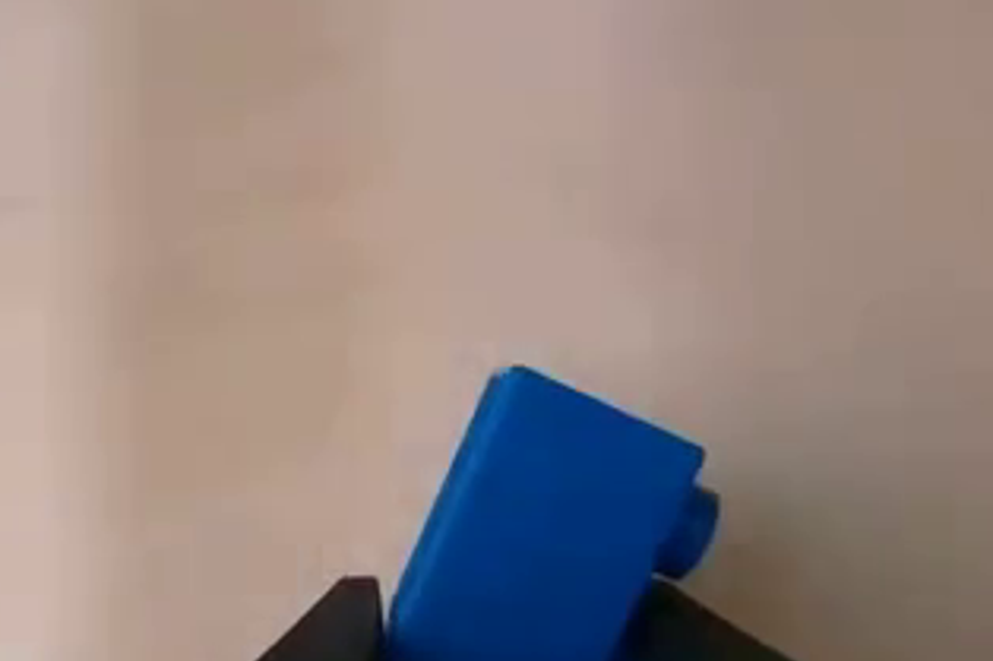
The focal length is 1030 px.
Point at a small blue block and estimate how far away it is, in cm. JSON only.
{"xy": [542, 555], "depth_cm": 9.6}
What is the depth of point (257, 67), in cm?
16.3
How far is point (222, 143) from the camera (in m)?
0.163
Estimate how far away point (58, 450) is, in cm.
16.4
